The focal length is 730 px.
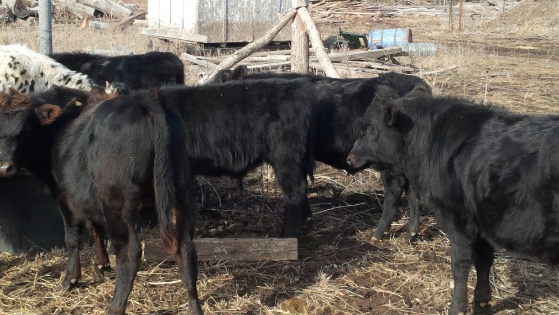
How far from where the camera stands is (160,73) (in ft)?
30.1

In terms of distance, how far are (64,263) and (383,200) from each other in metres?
3.19

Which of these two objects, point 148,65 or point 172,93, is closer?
point 172,93

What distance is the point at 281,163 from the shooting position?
20.3ft

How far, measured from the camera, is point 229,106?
20.0 ft

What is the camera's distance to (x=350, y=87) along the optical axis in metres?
6.92

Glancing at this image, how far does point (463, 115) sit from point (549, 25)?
2171 centimetres

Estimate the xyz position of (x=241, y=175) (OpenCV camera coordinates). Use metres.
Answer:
(-0.32, 0.15, 6.26)

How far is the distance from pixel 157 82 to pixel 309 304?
4837 mm

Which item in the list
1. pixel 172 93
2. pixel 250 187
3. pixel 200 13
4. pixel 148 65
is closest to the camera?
pixel 172 93

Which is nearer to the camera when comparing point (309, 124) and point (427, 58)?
point (309, 124)

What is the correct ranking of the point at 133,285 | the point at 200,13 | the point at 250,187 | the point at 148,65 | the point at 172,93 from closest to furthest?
the point at 133,285 < the point at 172,93 < the point at 250,187 < the point at 148,65 < the point at 200,13

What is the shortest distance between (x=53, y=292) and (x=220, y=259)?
1.24 m

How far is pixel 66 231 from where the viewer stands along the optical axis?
5.27 meters

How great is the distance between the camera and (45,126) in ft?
17.7

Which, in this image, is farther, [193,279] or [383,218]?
[383,218]

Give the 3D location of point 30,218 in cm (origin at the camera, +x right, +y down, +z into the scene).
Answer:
(-201, 49, 584)

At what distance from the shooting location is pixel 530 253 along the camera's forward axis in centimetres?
441

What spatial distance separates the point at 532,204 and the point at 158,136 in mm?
2243

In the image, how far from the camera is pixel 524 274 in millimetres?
5597

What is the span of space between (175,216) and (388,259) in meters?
2.11

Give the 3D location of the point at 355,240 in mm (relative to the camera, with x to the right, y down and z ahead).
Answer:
(652, 716, 6386)

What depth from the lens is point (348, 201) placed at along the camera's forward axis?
24.0ft
